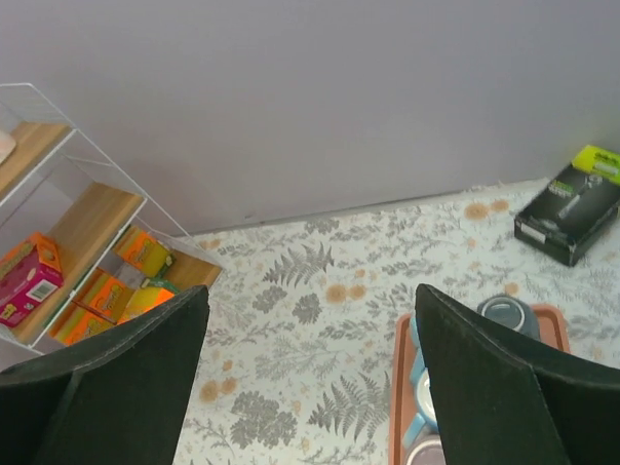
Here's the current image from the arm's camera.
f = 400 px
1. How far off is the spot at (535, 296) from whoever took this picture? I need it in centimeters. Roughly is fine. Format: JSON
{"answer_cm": 59}
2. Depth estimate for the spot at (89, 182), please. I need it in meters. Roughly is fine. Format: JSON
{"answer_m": 0.84}
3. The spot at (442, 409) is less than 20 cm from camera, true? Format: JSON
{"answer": true}
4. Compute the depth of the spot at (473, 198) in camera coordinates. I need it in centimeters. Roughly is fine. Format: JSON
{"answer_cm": 74}
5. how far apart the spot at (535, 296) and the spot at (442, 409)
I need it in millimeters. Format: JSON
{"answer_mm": 563}
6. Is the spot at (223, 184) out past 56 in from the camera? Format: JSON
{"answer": false}
